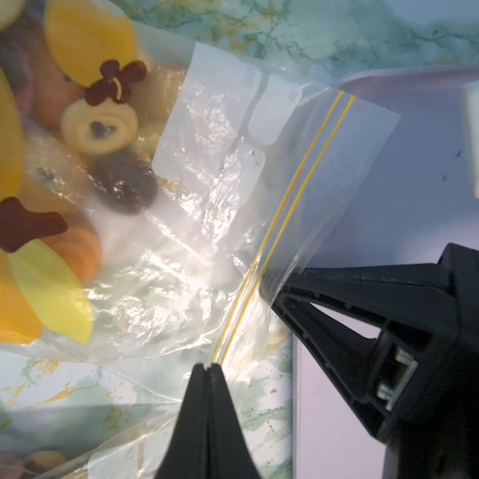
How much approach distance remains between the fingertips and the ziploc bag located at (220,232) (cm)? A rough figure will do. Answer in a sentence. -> Moving straight along its axis, the tool tip reaches the level of the ziploc bag located at (220,232) after 7 cm.
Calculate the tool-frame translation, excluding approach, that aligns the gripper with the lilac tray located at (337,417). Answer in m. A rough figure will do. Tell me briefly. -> Shift 0.10 m right and 0.13 m down.
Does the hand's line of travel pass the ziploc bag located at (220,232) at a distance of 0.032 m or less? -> yep
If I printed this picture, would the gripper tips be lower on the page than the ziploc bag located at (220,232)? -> Yep.
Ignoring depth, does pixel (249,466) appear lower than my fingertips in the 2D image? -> Yep.
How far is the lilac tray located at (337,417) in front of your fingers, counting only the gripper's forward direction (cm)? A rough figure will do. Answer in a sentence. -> Ignoring sideways offset, the lilac tray located at (337,417) is ahead of the fingertips along the tool axis by 6 cm.
